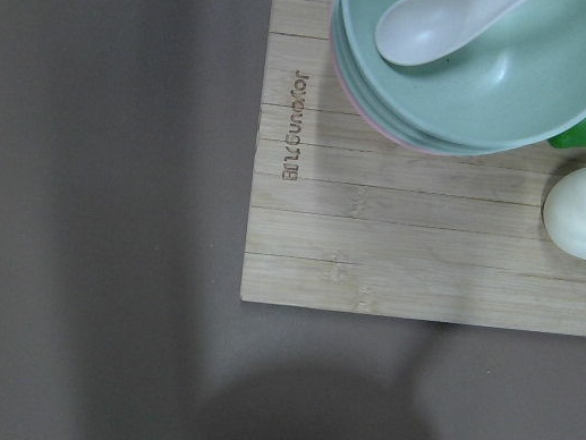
For this image, determine the depth of the surface at (x=117, y=184). -> 35.3 cm
What's the straight distance from the surface at (x=121, y=136) over to the surface at (x=357, y=230)? -> 17.0 cm
Let me know the depth of the surface at (x=357, y=230). -> 34.7 cm
